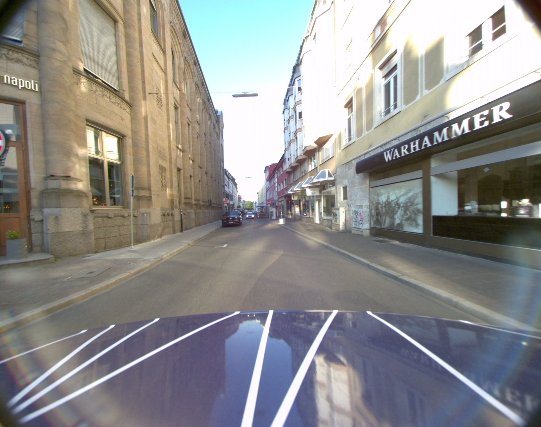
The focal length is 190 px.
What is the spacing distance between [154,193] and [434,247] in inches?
506

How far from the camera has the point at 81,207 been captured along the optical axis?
7071mm

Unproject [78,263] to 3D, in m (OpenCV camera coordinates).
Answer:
(-6.48, 1.61, 6.37)

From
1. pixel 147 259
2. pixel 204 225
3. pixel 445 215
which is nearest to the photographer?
pixel 445 215

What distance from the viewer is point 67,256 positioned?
21.7ft

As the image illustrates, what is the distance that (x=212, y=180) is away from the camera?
3057cm

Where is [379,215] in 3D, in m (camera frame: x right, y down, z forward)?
(4.87, 0.01, 8.59)

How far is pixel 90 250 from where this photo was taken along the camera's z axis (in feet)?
23.3

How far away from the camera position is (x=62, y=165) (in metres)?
6.64

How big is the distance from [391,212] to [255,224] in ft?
55.0

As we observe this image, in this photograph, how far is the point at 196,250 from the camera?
339 inches

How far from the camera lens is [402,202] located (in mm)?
7226

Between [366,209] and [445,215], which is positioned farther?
[366,209]

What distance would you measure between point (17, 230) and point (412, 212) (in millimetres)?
13541

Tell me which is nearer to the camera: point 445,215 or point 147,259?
point 445,215

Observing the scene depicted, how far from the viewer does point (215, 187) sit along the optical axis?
33.9 m

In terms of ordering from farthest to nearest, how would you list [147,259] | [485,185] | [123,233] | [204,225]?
[204,225], [485,185], [123,233], [147,259]

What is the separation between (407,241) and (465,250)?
1892 mm

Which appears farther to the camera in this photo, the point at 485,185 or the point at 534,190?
the point at 485,185

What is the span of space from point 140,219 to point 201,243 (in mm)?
3238

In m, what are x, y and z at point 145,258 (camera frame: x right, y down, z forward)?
(-4.77, 1.60, 7.18)

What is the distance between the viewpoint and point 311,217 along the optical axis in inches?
712

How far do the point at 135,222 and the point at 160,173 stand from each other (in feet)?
12.1
